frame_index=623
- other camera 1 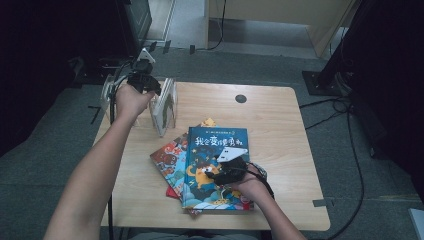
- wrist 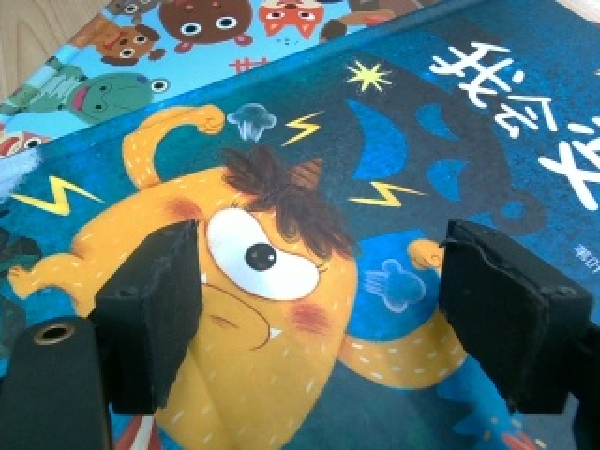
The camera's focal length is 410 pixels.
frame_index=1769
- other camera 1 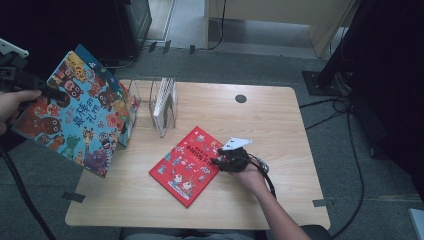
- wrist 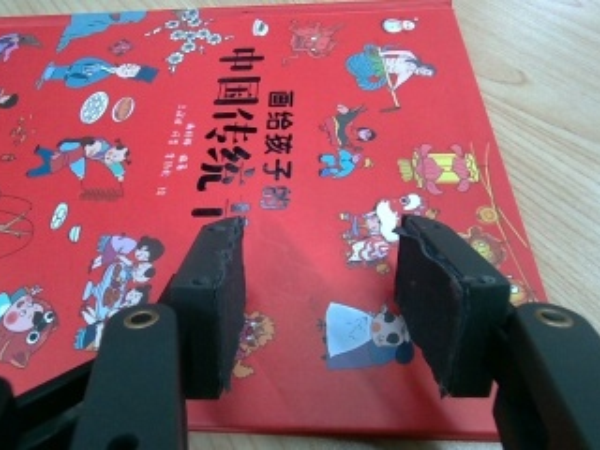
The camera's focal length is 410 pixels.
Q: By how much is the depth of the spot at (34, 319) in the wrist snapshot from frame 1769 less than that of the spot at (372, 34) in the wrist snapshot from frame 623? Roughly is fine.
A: 5 cm
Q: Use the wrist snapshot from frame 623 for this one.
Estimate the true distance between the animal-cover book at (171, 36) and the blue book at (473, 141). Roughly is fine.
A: 13 cm
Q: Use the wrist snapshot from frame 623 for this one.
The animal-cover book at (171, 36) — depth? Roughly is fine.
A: 17 cm
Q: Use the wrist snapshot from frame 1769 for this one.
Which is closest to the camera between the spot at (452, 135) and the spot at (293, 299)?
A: the spot at (293, 299)
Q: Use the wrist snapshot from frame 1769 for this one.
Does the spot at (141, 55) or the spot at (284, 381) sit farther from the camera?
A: the spot at (141, 55)
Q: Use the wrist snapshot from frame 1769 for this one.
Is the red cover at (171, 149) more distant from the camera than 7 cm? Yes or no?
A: yes
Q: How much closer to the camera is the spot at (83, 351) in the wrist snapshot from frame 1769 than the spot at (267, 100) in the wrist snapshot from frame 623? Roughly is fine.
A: 4 cm
